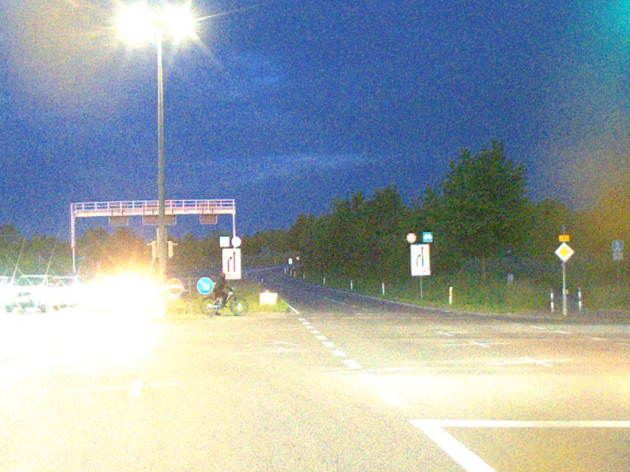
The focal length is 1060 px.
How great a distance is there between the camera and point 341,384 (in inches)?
636

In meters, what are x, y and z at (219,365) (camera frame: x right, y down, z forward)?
(-1.78, 2.31, 19.72)

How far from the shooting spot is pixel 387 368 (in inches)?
751

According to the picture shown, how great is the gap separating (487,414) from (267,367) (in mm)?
7580

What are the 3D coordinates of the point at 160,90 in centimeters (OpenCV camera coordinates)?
(-609, -546, 4188)

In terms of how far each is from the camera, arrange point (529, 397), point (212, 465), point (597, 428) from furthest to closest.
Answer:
point (529, 397), point (597, 428), point (212, 465)

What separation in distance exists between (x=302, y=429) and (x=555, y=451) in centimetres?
267

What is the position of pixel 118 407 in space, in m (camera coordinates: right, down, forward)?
(-2.41, 2.02, 12.94)

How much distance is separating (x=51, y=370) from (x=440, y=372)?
673 centimetres

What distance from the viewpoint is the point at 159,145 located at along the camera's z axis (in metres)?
41.8

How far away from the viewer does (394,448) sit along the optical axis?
9874 millimetres

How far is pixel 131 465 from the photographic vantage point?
8913 millimetres

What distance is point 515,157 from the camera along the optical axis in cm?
7088

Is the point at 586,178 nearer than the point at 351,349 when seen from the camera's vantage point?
No

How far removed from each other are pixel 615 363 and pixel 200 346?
9793mm

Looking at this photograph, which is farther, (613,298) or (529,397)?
(613,298)

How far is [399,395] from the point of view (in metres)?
14.5

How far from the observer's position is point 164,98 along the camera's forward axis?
138ft

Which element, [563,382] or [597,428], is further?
[563,382]

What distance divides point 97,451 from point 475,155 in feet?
204

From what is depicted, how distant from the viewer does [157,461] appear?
355 inches

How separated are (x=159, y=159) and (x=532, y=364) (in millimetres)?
24323

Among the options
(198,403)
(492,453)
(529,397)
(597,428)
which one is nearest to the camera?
(492,453)
